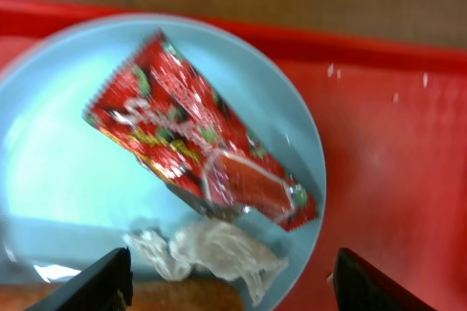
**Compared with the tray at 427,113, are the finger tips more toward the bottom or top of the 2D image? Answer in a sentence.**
The finger tips are nearer the bottom of the 2D image than the tray at 427,113.

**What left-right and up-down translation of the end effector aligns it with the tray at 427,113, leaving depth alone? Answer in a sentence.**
Getting the TCP in line with the tray at 427,113 takes 14.0 cm right and 0.0 cm up.

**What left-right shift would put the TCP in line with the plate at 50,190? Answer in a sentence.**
Relative to the jaws, the side-to-side position of the plate at 50,190 is 9.4 cm left.

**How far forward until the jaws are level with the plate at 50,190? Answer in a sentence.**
The along-axis distance from the fingertips to the plate at 50,190 works out to 6.3 cm.

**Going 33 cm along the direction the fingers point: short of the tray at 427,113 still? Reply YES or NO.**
NO

